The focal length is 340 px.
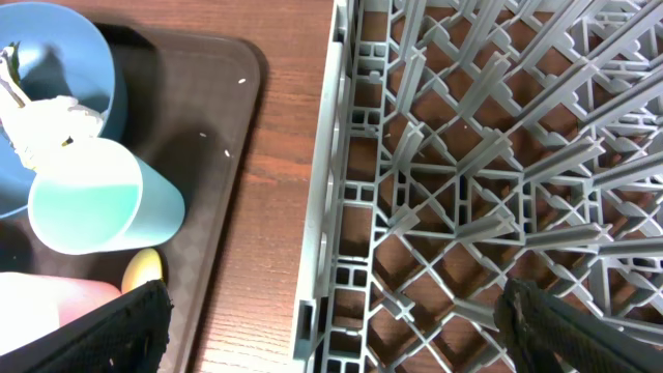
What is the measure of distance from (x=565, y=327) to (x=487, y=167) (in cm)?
22.6

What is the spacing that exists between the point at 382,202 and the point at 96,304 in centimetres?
23.0

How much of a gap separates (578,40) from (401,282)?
261 mm

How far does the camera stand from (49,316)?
19.9 centimetres

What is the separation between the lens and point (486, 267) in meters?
0.261

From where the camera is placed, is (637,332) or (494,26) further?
(494,26)

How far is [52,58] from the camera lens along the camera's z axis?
0.338 m

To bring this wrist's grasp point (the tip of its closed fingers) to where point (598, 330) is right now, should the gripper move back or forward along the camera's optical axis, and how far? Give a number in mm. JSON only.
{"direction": "back", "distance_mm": 29}

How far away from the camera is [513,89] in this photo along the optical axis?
0.296m

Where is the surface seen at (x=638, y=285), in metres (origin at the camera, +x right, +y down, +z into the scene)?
(0.228, 0.074, 0.245)

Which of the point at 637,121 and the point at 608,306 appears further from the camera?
the point at 637,121

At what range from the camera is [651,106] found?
0.892 feet

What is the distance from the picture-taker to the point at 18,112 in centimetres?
28.4

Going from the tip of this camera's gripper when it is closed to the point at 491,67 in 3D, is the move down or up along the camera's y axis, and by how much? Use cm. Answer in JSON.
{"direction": "up", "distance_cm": 11.1}

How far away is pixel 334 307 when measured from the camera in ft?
0.881

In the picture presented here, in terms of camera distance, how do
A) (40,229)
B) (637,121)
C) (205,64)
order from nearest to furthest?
(40,229) → (637,121) → (205,64)

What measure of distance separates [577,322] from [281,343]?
239 mm

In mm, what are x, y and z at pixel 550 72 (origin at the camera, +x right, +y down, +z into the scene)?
(197, -100, 296)

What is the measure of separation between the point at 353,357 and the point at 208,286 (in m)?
0.131

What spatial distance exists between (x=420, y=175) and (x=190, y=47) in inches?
10.08

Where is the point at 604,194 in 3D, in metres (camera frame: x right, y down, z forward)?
(0.216, 0.007, 0.260)

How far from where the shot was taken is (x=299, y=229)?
28.9 cm

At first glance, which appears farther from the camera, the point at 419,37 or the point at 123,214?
the point at 419,37

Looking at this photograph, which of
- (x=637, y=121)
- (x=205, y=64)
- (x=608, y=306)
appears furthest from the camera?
(x=205, y=64)

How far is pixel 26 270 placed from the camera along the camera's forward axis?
0.292m

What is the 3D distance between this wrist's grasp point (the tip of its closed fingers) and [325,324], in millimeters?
170

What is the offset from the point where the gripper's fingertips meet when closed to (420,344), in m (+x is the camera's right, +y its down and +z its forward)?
(0.066, 0.079, 0.144)
